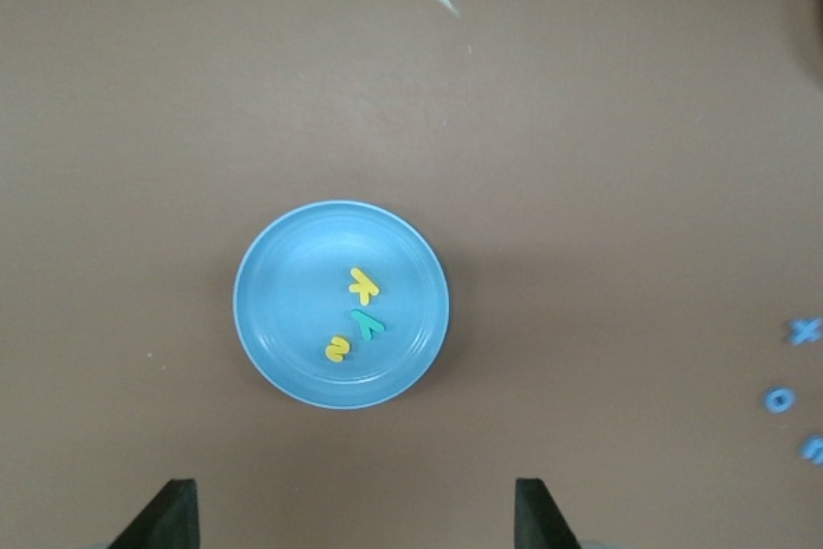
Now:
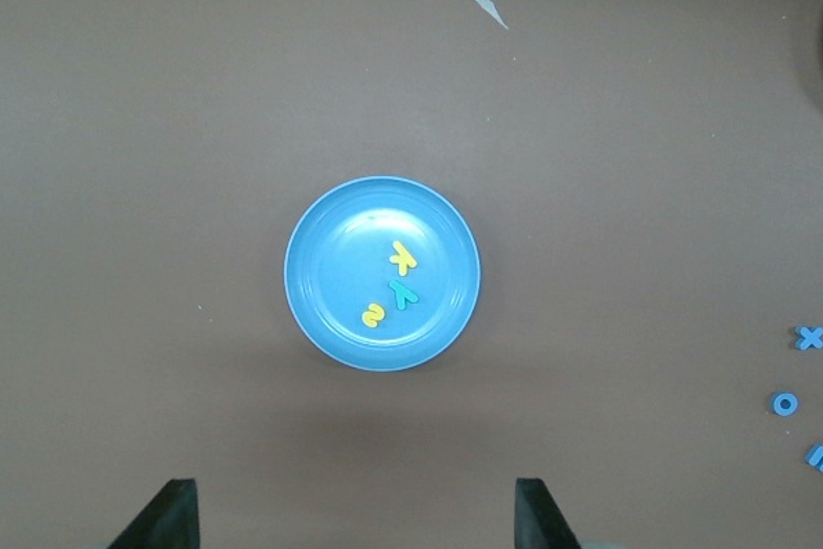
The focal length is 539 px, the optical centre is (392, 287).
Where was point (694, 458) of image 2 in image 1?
[687, 462]
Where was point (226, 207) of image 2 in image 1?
[162, 245]
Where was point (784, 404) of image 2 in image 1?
[778, 400]
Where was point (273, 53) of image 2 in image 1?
[192, 65]
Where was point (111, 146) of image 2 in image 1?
[22, 187]
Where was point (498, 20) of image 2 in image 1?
[447, 4]
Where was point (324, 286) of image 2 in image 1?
[281, 323]
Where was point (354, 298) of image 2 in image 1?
[314, 332]
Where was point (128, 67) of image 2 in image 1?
[26, 94]
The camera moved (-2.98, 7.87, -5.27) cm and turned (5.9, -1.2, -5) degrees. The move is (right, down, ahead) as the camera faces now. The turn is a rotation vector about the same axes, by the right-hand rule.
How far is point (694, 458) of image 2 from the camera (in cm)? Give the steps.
Match in image 1: (687, 462)
Lens distortion: small
Corrected for the turn = (687, 462) rotated by (-5.9, 1.2, 5) degrees = (695, 556)
Parallax in y = 556 - 458 = 98 px
Pixels from centre = 556 - 287 = 269 px
Depth = (focal length · move down - pixels from centre · move ahead) / parallax = (539 · 7.87 - 269 · (-5.27)) / 98 = (4241.93 - (-1417.63)) / 98 = 5659.56 / 98 = 57.8 cm
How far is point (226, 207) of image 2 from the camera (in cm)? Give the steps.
Match in image 1: (162, 245)
Lens distortion: small
Corrected for the turn = (162, 245) rotated by (-5.9, 1.2, 5) degrees = (178, 282)
Parallax in y = 282 - 207 = 75 px
Pixels from centre = 282 - 287 = -5 px
Depth = (focal length · move down - pixels from centre · move ahead) / parallax = (539 · 7.87 - (-5) · (-5.27)) / 75 = (4241.93 - 26.35) / 75 = 4215.58 / 75 = 56.2 cm
